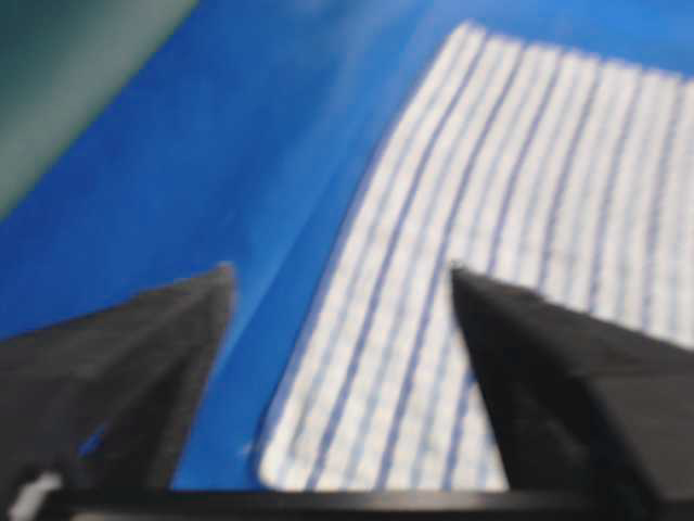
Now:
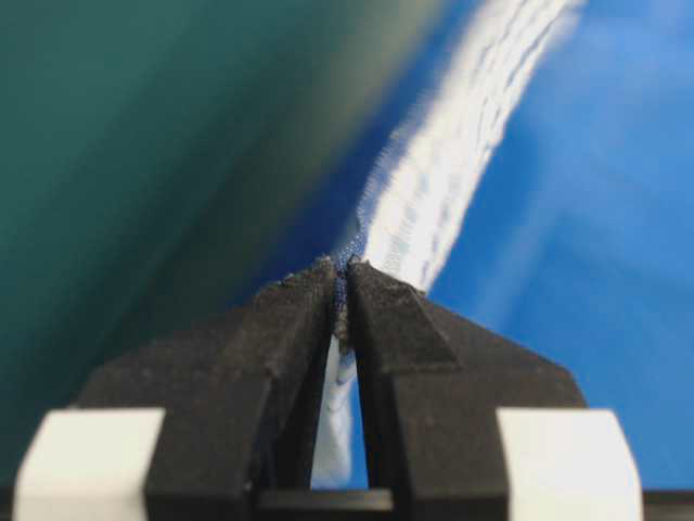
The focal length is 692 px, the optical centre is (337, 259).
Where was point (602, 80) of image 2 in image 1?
[431, 15]
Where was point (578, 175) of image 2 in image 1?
[406, 88]
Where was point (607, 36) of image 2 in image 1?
out of view
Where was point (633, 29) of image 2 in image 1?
out of view
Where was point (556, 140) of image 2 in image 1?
[387, 60]
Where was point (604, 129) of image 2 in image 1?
[432, 53]
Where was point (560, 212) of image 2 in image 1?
[388, 118]
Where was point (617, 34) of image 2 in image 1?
out of view
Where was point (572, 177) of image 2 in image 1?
[400, 90]
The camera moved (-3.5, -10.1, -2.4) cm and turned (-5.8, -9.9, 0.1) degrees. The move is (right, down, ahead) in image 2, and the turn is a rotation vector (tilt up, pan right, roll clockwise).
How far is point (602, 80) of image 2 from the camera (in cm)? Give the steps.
Same point in image 1: (431, 15)
Lens distortion: small
With the camera's turn undone = (431, 15) rotated by (5.8, 9.9, -0.1) degrees = (564, -79)
Parallax in y = -79 − 80 = -159 px
Pixels from centre = -79 − 259 = -338 px
Depth = (focal length × move down − pixels from centre × move ahead) ÷ parallax = (692 × (-10.1) − (-338) × (-2.4)) ÷ (-159) = (-6989.2 − 811.2) ÷ (-159) = -7800.4 ÷ (-159) = 49.1 cm
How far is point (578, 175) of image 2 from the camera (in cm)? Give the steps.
Same point in image 1: (406, 88)
Lens distortion: small
With the camera's turn undone = (406, 88) rotated by (5.8, 9.9, -0.1) degrees = (534, 4)
Parallax in y = 4 − 175 = -171 px
Pixels from centre = 4 − 259 = -255 px
Depth = (focal length × move down − pixels from centre × move ahead) ÷ parallax = (692 × (-10.1) − (-255) × (-2.4)) ÷ (-171) = (-6989.2 − 612) ÷ (-171) = -7601.2 ÷ (-171) = 44.5 cm
